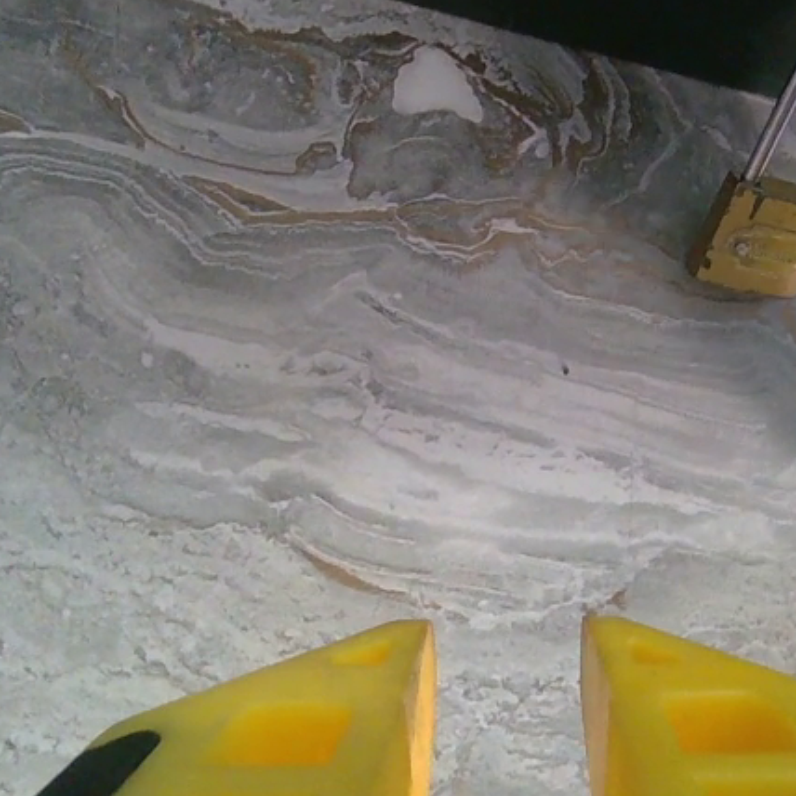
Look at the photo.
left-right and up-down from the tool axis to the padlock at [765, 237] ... right 6.1 centimetres, up 2.9 centimetres
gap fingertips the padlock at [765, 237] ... 12.1 centimetres
